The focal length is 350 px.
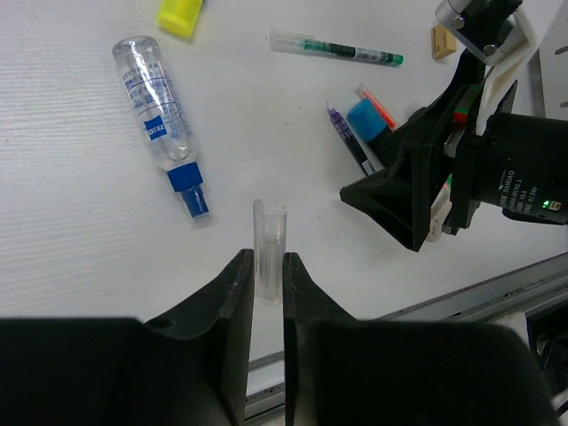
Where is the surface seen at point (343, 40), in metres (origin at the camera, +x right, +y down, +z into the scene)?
(0.060, -0.168, 0.326)

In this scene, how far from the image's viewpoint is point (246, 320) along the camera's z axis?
0.118 metres

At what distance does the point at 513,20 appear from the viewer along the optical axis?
0.494 ft

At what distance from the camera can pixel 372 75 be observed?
33.8 centimetres

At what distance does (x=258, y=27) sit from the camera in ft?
0.958

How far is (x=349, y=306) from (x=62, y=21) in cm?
31.8

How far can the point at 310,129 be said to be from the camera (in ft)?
1.017

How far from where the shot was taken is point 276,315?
295 mm

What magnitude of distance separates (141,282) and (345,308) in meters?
0.180

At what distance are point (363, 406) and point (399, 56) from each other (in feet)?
1.240

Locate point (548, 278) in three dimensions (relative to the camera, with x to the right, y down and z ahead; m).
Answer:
(0.347, 0.078, 0.444)

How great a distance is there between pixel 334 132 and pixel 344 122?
1.4cm

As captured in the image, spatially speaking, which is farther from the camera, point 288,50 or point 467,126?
point 288,50

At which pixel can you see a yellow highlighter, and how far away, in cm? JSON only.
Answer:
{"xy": [180, 16], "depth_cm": 25.3}

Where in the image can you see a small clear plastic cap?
(269, 240)

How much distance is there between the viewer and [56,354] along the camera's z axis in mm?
32

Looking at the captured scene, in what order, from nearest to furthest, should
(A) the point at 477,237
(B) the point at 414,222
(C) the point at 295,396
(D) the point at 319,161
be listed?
1. (C) the point at 295,396
2. (B) the point at 414,222
3. (D) the point at 319,161
4. (A) the point at 477,237

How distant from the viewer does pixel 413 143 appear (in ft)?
0.604

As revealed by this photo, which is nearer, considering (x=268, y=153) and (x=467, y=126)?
(x=467, y=126)
